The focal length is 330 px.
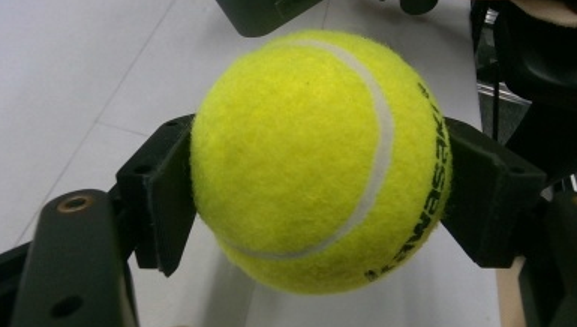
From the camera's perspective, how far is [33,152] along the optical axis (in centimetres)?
14.3

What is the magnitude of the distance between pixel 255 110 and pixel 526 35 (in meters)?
0.23

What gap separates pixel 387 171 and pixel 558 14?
20.6 centimetres

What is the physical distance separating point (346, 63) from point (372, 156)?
21 millimetres

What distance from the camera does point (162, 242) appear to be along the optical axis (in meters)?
0.08

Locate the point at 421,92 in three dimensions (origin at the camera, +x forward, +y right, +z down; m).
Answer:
(0.076, 0.031, -0.017)

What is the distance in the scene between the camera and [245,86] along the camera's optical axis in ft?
0.24

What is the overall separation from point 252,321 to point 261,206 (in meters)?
0.08

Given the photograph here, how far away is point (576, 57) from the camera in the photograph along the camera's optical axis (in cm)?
20.0

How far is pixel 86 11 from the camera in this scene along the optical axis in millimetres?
187

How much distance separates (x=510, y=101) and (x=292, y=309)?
1195 millimetres

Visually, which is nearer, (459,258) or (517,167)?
(517,167)

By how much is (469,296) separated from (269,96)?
0.14 m

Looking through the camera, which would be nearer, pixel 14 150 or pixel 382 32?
pixel 14 150

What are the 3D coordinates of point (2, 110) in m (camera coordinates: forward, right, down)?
(0.149, -0.131, -0.024)

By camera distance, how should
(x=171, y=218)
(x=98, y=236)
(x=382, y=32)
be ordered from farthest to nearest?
1. (x=382, y=32)
2. (x=171, y=218)
3. (x=98, y=236)

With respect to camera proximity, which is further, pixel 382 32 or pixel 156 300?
pixel 382 32

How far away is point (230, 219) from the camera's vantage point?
0.08m

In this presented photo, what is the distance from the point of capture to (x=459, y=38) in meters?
0.24

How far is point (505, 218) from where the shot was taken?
7.7 centimetres

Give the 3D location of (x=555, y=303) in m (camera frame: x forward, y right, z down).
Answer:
(0.064, 0.054, 0.028)

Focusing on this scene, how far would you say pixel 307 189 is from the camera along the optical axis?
0.225ft

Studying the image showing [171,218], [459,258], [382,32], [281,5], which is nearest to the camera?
[171,218]
